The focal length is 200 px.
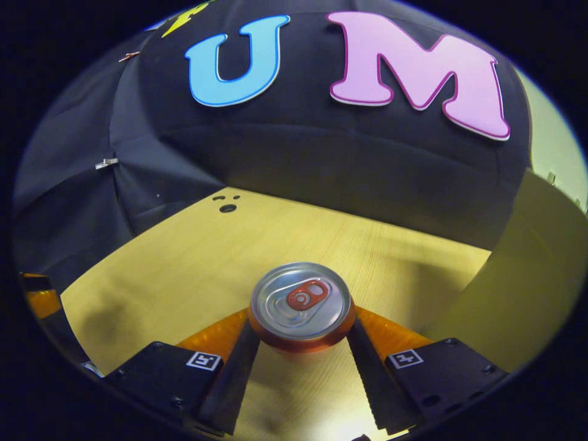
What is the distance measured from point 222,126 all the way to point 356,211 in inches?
17.70

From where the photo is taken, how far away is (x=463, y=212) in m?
0.33

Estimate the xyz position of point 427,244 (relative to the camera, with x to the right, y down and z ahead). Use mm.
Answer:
(334, 64, 404)

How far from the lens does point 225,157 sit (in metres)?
0.54

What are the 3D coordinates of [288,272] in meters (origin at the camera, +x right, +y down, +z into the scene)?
(-0.003, 0.035, 0.112)

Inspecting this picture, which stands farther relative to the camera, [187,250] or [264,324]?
[187,250]

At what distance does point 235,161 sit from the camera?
54.6 cm

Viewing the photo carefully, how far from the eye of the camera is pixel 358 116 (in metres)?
0.31

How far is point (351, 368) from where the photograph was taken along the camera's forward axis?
0.600 ft

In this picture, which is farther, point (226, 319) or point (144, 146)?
point (144, 146)

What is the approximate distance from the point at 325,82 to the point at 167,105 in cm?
50.3

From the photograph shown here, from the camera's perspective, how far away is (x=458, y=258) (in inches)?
13.61

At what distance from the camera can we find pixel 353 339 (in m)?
0.10

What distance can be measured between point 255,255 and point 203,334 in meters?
0.32

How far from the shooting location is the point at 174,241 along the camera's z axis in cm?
44.1

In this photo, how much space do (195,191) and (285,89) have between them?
1.806ft

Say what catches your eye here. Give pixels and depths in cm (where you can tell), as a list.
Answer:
- pop can [301, 303]: 9.5 cm
- bin wall [527, 275]

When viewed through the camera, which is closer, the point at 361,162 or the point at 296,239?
the point at 361,162
